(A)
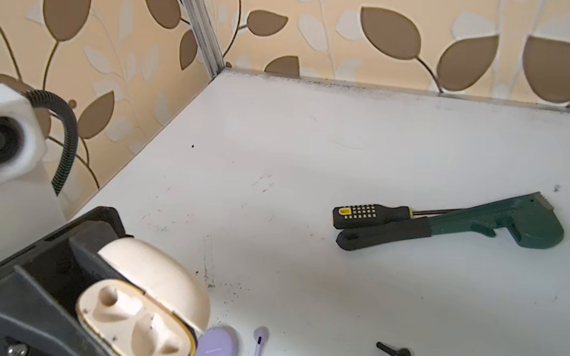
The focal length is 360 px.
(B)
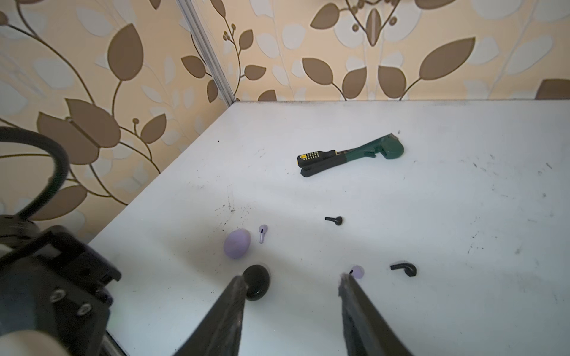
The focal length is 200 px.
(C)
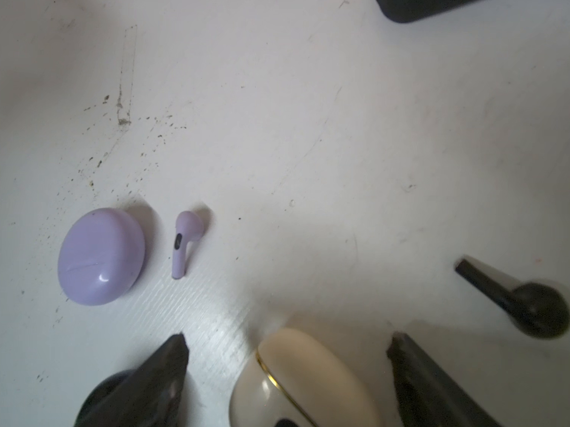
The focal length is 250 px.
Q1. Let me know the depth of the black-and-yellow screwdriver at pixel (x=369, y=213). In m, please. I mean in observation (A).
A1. 0.478 metres

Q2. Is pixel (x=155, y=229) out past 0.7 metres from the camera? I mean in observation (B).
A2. No

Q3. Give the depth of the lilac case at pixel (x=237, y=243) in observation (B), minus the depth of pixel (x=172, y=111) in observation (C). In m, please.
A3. 0.206 metres

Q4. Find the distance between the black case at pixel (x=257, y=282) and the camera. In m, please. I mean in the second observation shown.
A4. 0.314 metres

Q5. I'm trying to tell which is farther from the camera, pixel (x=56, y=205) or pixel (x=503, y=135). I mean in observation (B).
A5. Pixel (x=56, y=205)

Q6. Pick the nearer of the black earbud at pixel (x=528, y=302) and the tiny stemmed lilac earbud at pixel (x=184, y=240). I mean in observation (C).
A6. The black earbud

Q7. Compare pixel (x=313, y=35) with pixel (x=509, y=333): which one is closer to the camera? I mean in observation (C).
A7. Pixel (x=509, y=333)

